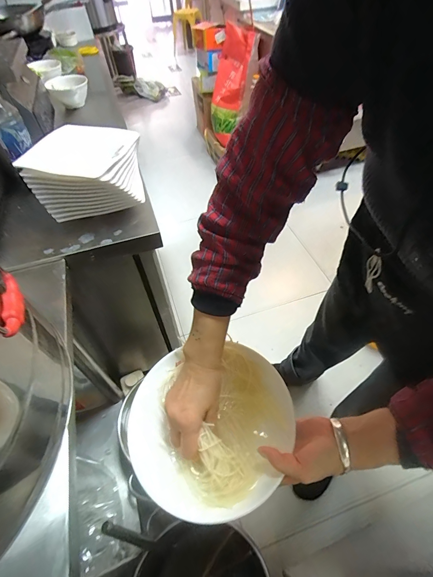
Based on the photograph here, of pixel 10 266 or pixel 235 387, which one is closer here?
pixel 235 387

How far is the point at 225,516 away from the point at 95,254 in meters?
0.515

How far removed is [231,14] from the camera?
6.450ft

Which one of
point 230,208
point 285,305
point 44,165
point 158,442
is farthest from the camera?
point 285,305

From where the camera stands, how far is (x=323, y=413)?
118.5 centimetres

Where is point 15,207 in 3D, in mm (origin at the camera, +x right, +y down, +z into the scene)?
(-489, -198, 714)

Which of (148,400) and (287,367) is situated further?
(287,367)

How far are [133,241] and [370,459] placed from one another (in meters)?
0.555

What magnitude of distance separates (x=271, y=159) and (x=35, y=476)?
46.4 cm

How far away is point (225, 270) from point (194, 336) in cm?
10.5

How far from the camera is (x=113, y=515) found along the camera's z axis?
80.8 centimetres

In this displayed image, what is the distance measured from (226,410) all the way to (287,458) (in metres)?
0.108

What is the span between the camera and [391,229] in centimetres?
30.5

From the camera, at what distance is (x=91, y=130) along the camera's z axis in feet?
2.281

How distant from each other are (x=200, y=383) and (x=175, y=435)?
7.9 cm

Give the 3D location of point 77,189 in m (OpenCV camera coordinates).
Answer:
(-0.276, -0.196, 0.583)

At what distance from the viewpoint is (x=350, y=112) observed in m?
0.252

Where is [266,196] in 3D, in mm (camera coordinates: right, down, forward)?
(53, -97, 311)

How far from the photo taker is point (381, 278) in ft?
1.461

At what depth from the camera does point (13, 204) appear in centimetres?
72.5

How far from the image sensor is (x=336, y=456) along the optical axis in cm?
35.0

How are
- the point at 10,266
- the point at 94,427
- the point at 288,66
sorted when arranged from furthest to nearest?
the point at 94,427
the point at 10,266
the point at 288,66

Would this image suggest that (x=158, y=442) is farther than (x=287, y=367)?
No
